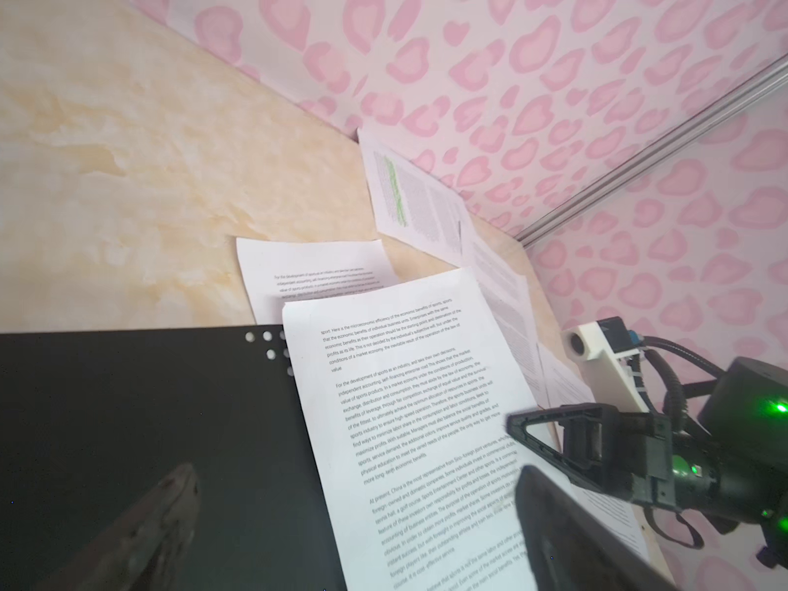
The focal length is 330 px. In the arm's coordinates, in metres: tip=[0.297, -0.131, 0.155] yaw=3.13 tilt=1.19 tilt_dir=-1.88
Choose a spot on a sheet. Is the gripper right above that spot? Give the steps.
Sheet: pixel (288, 272)
Going straight down, the gripper lands at: (194, 521)
Offset right in the picture ≈ 0.037 m
Offset up in the picture ≈ 0.190 m
Picture right, in the arm's axes = (cos(yaw), sin(yaw)) = (cos(3.13), sin(3.13)) = (-1.000, 0.012)
Picture up, in the arm's axes = (-sin(yaw), cos(yaw)) = (-0.012, -1.000)
Move = offset right * picture right + offset up * picture up = 0.037 * (-1.000, 0.012) + 0.190 * (-0.012, -1.000) = (-0.039, -0.190) m
Goal = tip + move = (0.297, -0.131) + (-0.039, -0.190) = (0.258, -0.321) m
Length of the move = sqrt((-0.039)^2 + (-0.190)^2) = 0.194 m
Lined up (within 0.02 m)? 0.194 >= 0.02, so no
